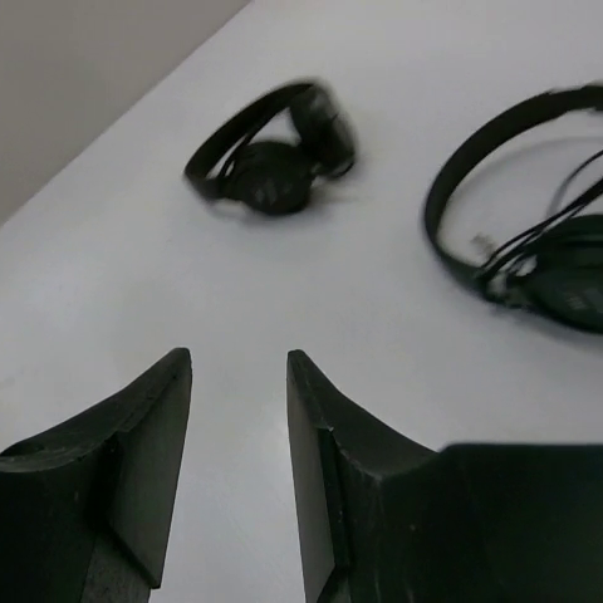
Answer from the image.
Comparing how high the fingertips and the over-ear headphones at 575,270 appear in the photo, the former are lower.
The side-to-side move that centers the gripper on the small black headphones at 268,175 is 0.5 in to the right.
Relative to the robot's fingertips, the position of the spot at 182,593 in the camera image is lower.
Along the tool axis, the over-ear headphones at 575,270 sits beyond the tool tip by 3.1 in.
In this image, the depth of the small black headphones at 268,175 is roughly 15.2 in.
